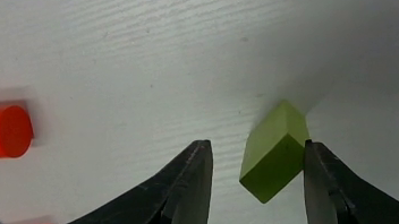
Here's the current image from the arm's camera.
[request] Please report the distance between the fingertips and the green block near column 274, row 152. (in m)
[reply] 0.010 m.
